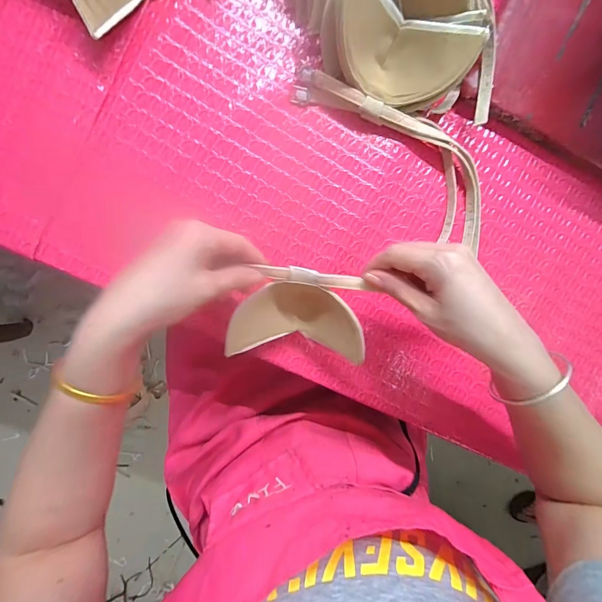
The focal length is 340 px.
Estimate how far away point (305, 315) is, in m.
0.269
